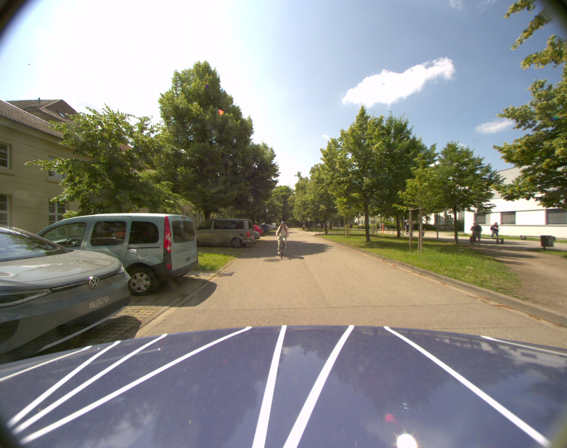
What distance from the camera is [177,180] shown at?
14.2m

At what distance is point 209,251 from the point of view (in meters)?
12.5

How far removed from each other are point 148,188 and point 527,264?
15.1 metres

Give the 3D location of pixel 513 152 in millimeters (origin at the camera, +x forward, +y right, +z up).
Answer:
(8417, 9674, 3109)

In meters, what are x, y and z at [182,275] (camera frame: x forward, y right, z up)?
(4.86, -2.50, -1.21)

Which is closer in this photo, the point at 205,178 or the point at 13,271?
the point at 13,271

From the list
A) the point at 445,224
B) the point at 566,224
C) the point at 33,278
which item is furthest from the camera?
the point at 445,224

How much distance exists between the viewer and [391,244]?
13.5 metres

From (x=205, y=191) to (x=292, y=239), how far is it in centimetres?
1147

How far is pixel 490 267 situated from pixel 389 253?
12.0ft

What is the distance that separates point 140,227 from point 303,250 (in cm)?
957

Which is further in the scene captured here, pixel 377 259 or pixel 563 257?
pixel 563 257

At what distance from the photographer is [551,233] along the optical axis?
18676 millimetres

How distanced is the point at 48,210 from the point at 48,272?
59.4ft

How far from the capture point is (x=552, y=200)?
8.49m

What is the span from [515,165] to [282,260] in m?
11.3

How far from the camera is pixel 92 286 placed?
2.67 meters

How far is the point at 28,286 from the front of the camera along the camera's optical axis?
2281 mm

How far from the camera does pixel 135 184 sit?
778 centimetres

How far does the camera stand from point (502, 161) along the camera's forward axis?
8981 millimetres

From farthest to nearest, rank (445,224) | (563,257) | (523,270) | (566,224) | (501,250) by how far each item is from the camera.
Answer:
(445,224) → (566,224) → (501,250) → (563,257) → (523,270)

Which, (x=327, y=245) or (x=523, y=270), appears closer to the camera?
(x=523, y=270)

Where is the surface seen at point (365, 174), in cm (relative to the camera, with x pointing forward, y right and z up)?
(1159, 472, 303)
